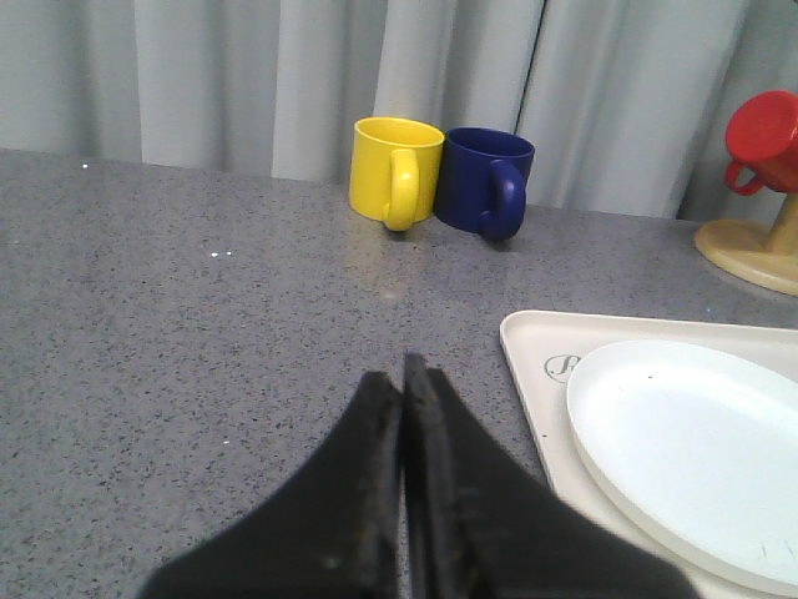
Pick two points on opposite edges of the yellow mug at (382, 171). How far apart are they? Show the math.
Actual span ≈ 8.3 cm
Endpoints: (351, 166), (435, 180)
Span in the image = √((435 - 351)² + (180 - 166)²) = 85 px
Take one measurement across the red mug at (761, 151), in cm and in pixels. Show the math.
Actual span ≈ 8.4 cm
Endpoints: (761, 94), (761, 187)
Span in the image = 187 - 94 = 93 px
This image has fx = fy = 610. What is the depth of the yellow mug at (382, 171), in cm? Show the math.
Distance from the camera = focal length × actual span / span in the image = 610 × 8.3 / 85 = 59.6 cm
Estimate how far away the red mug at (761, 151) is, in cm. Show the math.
Distance from the camera = focal length × actual span / span in the image = 610 × 8.4 / 93 = 55.1 cm
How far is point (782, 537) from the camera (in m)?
0.316
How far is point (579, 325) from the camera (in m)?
0.465
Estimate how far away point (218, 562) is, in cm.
6.1
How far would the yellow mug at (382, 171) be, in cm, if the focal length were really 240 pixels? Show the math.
Distance from the camera = focal length × actual span / span in the image = 240 × 8.3 / 85 = 23.4 cm
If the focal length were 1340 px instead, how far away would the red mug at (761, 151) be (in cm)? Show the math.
Distance from the camera = focal length × actual span / span in the image = 1340 × 8.4 / 93 = 121.0 cm
